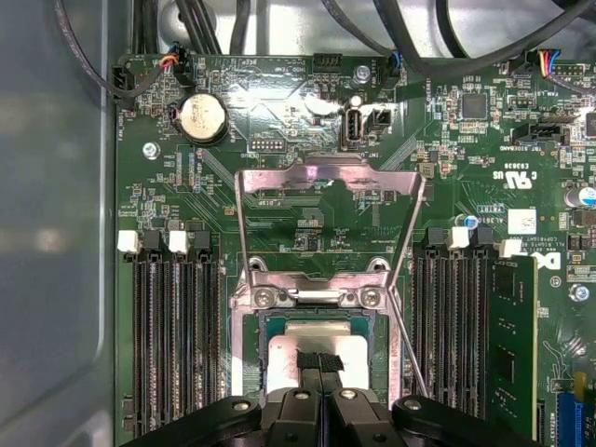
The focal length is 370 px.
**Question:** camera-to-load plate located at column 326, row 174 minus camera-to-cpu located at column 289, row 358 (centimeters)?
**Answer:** -4.1

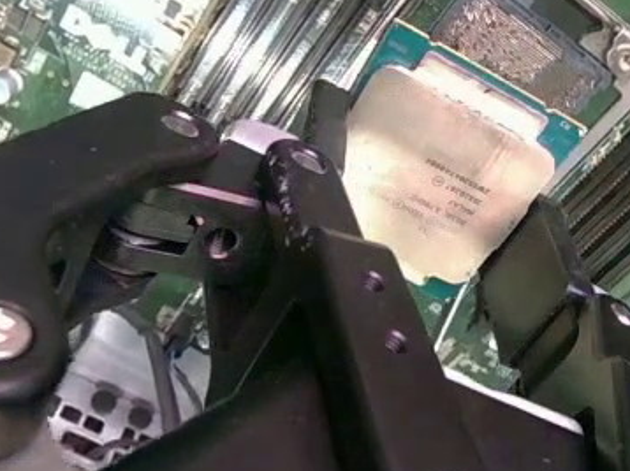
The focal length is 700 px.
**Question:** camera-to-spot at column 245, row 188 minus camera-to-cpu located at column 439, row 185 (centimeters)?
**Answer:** -3.2

